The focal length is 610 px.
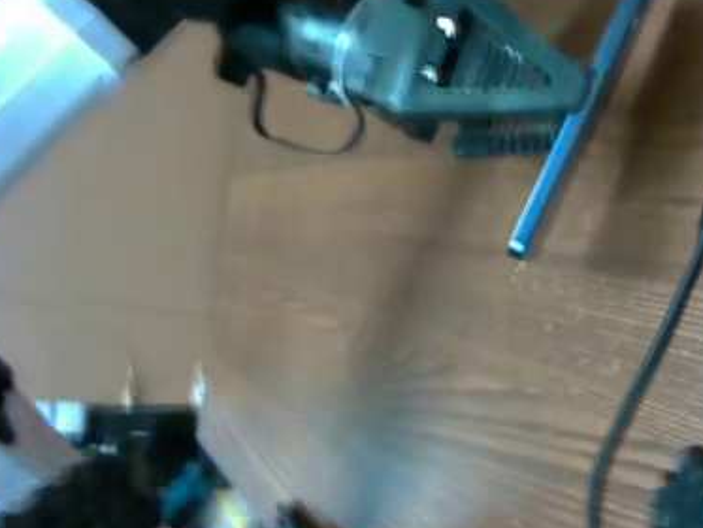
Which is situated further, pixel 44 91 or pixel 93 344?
pixel 93 344

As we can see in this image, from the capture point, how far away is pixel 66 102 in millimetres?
300

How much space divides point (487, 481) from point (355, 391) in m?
0.194

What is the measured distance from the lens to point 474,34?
255 mm

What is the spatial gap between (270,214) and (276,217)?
2.7 cm

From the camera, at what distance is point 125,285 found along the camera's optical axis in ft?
3.477

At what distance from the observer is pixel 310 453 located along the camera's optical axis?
0.643 m

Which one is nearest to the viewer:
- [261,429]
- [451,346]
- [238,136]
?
[451,346]

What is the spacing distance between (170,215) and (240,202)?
0.163 metres

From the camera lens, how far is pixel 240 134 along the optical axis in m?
1.004

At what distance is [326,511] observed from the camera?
1.951ft

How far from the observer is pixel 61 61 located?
292 millimetres

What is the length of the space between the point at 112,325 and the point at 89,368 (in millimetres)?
81

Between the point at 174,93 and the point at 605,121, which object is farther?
the point at 174,93

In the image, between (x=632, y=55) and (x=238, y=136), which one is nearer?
(x=632, y=55)

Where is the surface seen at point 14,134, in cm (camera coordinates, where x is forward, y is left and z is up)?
(30.0, 15.5, 6.0)

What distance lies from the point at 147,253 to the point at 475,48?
895mm

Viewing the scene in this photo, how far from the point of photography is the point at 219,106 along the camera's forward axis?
1044 millimetres

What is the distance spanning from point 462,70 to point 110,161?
2.885 feet

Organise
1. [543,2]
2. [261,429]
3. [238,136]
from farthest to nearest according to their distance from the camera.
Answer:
1. [238,136]
2. [261,429]
3. [543,2]

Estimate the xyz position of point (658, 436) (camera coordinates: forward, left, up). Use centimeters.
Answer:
(29.0, -15.3, -8.6)

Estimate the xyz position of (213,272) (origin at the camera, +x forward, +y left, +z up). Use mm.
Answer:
(1044, 224, -13)

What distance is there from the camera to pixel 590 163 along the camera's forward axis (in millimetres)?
347
